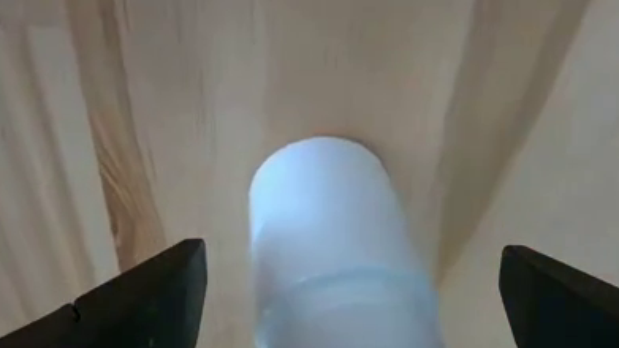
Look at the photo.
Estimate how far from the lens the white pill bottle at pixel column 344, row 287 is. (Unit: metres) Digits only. 0.104
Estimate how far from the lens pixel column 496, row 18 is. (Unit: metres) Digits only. 0.131
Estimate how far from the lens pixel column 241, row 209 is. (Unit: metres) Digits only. 0.157
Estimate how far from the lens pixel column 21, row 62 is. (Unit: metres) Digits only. 0.121
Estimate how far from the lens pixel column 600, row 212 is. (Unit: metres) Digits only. 0.181
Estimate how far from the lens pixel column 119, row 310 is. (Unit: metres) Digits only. 0.073
